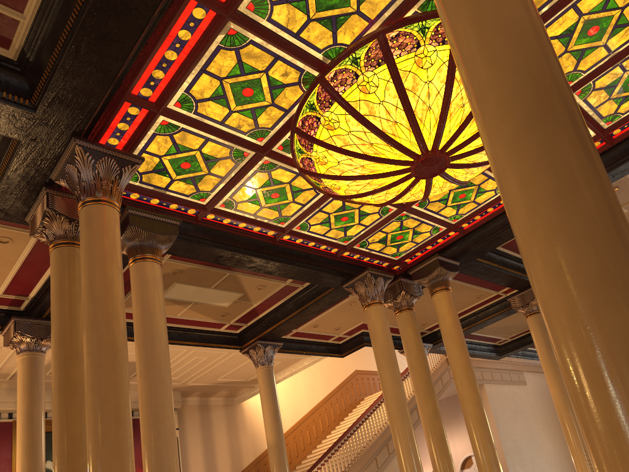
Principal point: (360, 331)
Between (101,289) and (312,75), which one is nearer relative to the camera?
(101,289)

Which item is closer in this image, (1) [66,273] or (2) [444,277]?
(1) [66,273]

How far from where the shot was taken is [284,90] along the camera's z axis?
5.30 metres

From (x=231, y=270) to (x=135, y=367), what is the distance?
16.2ft

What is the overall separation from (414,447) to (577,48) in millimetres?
5550

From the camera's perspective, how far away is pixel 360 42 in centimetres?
485

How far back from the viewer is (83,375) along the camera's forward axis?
5114 millimetres

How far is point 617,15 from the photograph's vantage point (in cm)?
531

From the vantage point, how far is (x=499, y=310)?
12.7 meters

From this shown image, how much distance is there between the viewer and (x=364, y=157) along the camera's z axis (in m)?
5.77

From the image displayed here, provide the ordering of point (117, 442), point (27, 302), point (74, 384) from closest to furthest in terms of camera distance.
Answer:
point (117, 442) → point (74, 384) → point (27, 302)

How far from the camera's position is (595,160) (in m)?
1.77

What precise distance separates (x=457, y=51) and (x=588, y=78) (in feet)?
15.9

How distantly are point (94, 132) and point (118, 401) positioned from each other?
2745mm

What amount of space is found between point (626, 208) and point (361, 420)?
7996mm

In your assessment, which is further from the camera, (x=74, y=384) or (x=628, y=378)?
(x=74, y=384)

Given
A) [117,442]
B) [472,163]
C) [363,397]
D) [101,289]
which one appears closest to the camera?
[117,442]

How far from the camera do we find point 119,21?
3980 millimetres

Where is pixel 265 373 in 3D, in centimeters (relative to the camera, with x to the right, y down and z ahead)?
(-185, 86, 1084)

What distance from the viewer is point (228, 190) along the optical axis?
6501mm

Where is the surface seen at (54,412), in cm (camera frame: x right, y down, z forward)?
(-279, 76, 495)

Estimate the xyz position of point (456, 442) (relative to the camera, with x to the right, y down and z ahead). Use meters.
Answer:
(3.82, 4.19, 20.04)

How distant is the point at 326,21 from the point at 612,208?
3934mm
